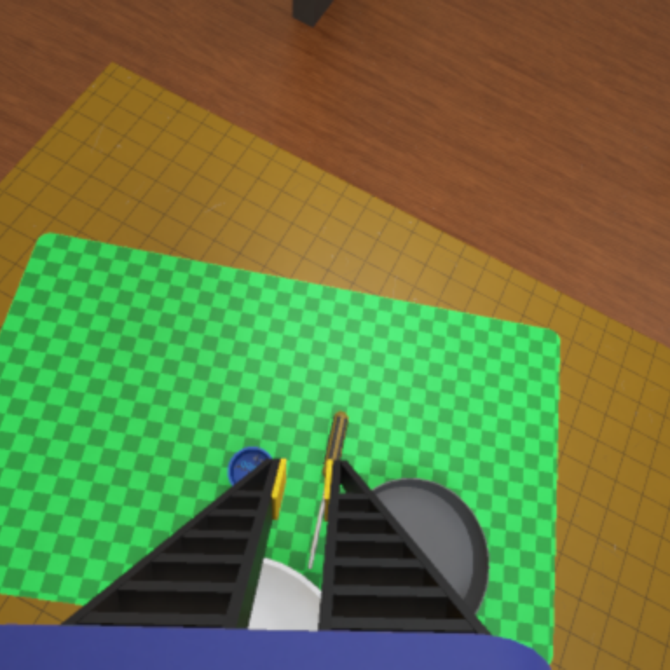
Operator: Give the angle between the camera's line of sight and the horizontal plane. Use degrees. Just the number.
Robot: 71
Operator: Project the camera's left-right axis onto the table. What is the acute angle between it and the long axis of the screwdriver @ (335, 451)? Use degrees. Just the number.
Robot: 78
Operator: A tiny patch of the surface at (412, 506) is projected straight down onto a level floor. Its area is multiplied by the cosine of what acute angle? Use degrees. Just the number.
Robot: 0
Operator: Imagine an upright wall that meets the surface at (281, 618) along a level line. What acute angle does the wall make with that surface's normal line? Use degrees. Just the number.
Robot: 27
